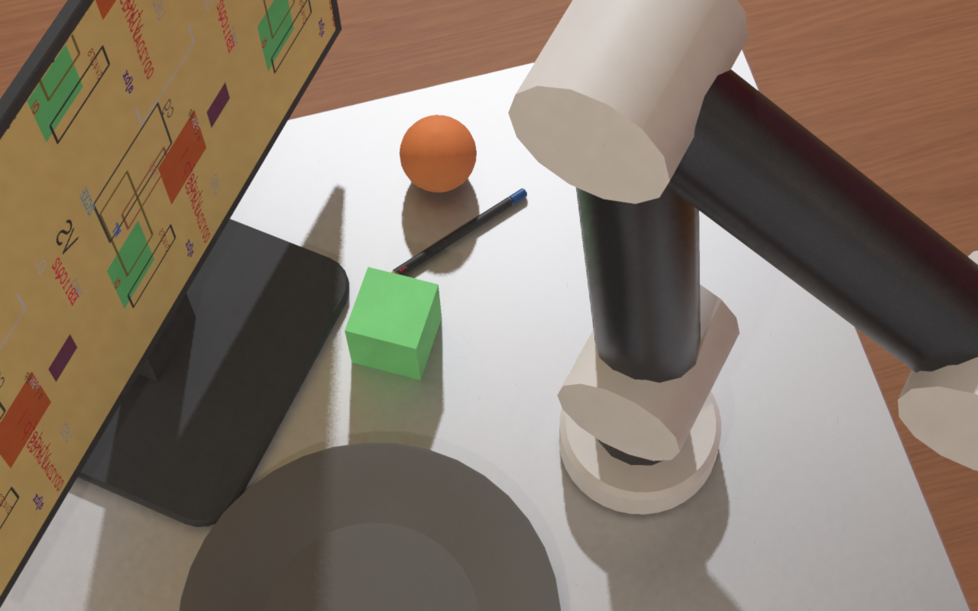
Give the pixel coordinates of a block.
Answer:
(393, 323)

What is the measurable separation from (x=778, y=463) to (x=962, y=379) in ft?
1.07

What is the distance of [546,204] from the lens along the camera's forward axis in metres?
1.27

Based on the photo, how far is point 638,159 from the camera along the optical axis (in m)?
0.78

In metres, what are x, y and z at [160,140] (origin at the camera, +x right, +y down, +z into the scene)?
(-0.198, -0.099, 1.034)

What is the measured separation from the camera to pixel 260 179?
4.222 feet

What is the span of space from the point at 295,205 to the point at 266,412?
0.562ft

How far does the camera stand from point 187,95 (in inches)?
41.23

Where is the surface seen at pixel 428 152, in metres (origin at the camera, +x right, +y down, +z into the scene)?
(-0.044, -0.110, 1.233)

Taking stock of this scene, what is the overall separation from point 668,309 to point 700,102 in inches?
7.42

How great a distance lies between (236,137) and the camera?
114.5cm

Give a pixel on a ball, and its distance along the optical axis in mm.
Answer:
[438, 153], 1232 mm

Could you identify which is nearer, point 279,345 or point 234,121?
point 234,121

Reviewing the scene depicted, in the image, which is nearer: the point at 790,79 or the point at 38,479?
the point at 38,479

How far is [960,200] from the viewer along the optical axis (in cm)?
213.1

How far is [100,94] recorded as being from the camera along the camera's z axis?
3.083 ft

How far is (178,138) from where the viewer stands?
1.06 m

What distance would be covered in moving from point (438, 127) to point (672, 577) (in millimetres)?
360

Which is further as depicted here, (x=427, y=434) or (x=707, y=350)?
(x=427, y=434)
